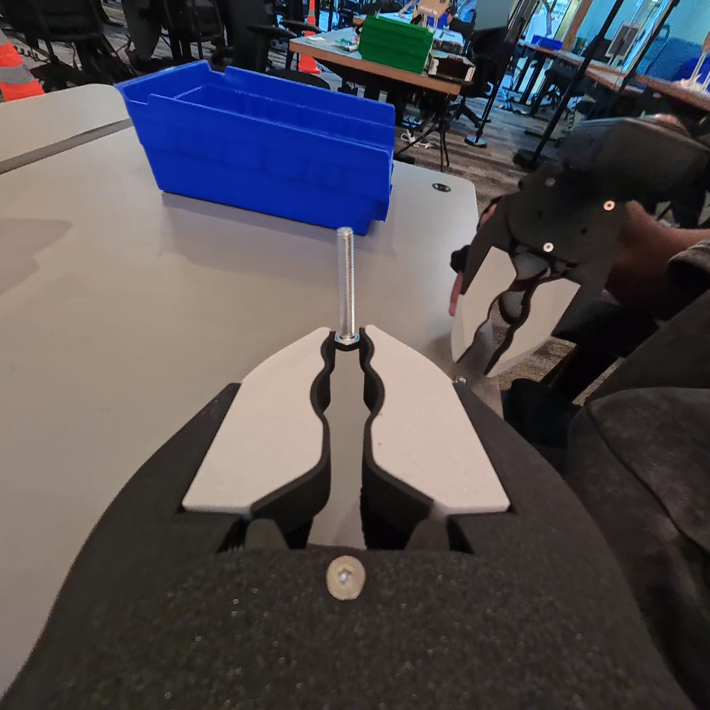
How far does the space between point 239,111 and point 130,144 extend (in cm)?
16.8

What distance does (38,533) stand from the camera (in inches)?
6.40

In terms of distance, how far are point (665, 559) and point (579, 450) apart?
71 mm

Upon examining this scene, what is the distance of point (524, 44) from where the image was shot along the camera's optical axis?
14.642 feet

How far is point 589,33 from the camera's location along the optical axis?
4399 millimetres

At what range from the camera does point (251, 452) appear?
2.87 inches

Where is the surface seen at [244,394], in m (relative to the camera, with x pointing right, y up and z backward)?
(-0.031, -0.011, -0.090)

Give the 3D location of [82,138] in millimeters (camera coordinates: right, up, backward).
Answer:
(-393, 312, -456)

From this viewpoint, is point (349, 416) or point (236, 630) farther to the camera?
point (349, 416)

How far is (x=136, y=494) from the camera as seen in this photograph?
6.4 centimetres

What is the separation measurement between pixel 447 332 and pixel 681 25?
144.44 inches

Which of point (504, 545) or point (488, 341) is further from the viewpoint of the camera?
point (488, 341)

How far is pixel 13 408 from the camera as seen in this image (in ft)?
0.655

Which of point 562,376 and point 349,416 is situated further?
point 562,376

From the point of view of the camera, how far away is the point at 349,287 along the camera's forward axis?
123 mm

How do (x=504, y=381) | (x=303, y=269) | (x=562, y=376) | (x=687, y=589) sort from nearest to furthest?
(x=687, y=589), (x=303, y=269), (x=562, y=376), (x=504, y=381)

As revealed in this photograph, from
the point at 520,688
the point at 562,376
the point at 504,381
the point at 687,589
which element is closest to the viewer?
the point at 520,688

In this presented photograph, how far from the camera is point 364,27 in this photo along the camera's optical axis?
129.7 cm

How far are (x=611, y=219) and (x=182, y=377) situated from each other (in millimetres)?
320

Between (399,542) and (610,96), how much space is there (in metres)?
3.510

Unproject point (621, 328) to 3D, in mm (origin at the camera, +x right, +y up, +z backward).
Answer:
(321, 32, -393)

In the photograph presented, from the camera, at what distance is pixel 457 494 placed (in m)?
0.065

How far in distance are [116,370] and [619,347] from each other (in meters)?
0.532
